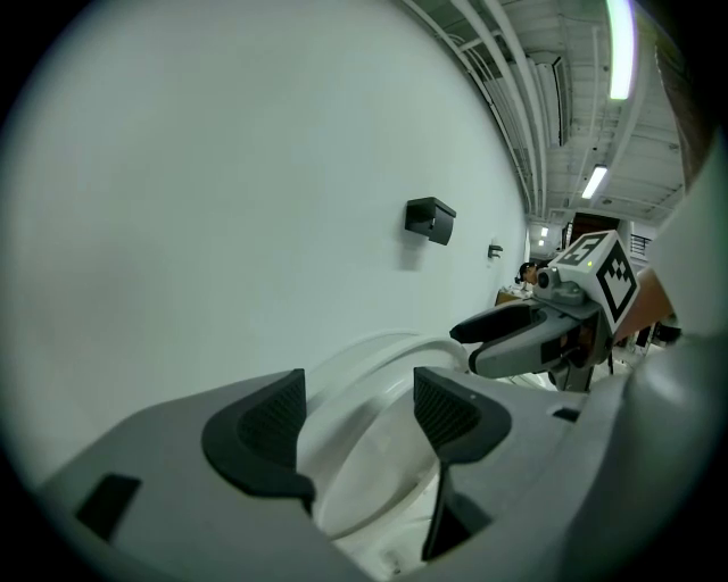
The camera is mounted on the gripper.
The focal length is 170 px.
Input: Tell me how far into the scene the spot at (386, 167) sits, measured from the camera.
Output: Maybe 455 millimetres.
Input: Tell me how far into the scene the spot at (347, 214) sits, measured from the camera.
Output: Maybe 419 millimetres.
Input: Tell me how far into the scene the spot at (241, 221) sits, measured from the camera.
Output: Maybe 282 millimetres.
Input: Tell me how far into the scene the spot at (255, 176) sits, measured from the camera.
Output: Maybe 273 millimetres.
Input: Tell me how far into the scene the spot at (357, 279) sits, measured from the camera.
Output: Maybe 488 millimetres.
